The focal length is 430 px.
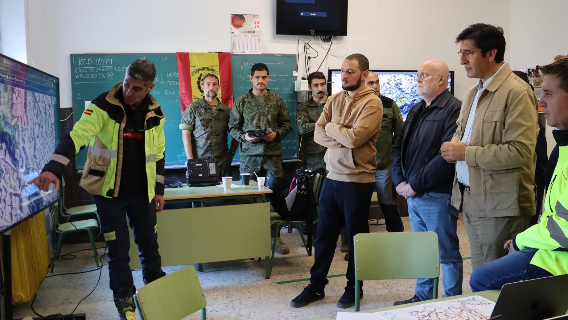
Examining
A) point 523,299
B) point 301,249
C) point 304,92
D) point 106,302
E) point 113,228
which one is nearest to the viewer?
point 523,299

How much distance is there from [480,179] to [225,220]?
2.06m

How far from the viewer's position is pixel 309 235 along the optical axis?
4.09 meters

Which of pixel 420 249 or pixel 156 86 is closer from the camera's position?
pixel 420 249

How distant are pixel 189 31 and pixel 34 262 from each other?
3125mm

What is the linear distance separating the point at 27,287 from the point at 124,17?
3248 millimetres

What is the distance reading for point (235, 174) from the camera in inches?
212

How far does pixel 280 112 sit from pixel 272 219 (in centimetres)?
131

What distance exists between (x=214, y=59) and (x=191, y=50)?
29cm

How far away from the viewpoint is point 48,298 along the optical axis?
3.32m

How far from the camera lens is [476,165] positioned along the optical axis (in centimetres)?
214

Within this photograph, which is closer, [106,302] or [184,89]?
[106,302]

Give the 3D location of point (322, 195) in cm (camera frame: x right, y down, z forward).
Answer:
(27, 25, 304)

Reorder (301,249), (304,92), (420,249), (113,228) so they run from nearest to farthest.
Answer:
(420,249)
(113,228)
(301,249)
(304,92)

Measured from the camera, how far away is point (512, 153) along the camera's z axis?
205cm

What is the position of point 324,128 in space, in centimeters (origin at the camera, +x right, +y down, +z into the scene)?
(28, -23, 306)

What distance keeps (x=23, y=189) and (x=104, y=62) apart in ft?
9.18

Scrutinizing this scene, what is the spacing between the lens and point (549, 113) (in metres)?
1.62

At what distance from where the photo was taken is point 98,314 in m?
3.03

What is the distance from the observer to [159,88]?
16.8ft

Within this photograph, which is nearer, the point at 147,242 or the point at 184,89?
the point at 147,242

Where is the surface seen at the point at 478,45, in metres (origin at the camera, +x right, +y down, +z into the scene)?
(0.98, -0.57, 2.19)

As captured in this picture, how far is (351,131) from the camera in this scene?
9.11 feet
